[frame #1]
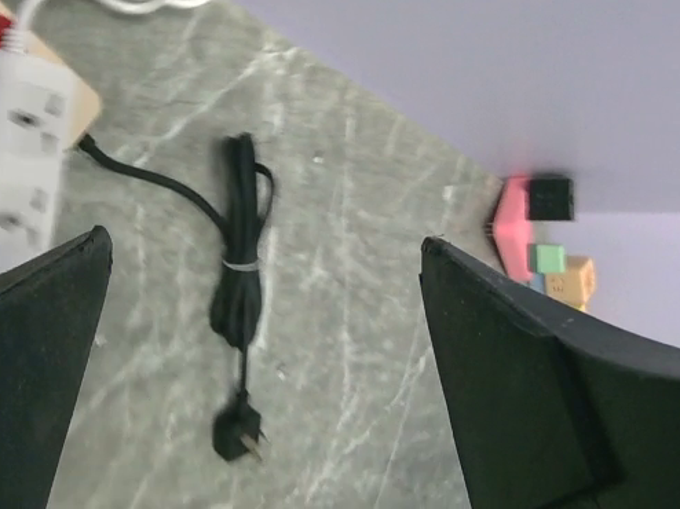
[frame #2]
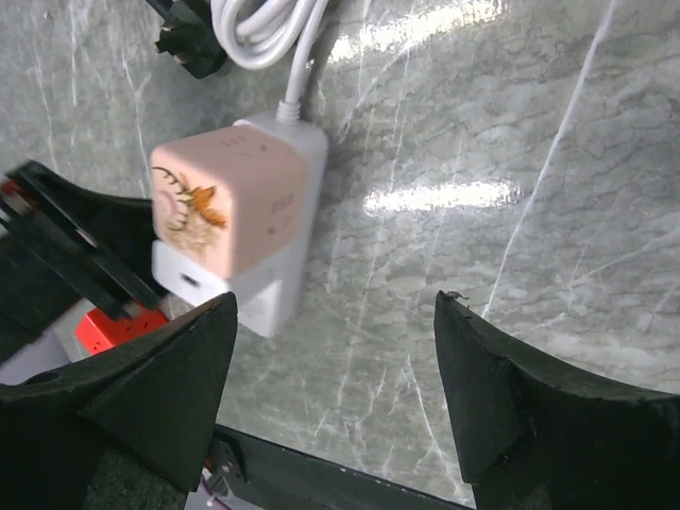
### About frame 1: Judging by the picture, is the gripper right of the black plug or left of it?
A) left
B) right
B

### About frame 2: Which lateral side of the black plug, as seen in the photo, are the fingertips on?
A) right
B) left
A

